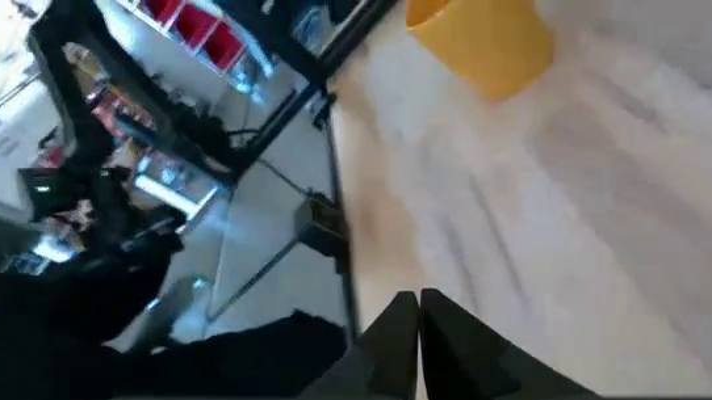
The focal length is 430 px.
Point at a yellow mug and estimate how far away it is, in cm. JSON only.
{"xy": [488, 38], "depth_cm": 32.2}
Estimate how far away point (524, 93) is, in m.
0.352
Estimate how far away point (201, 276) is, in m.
2.685
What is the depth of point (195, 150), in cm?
79.1
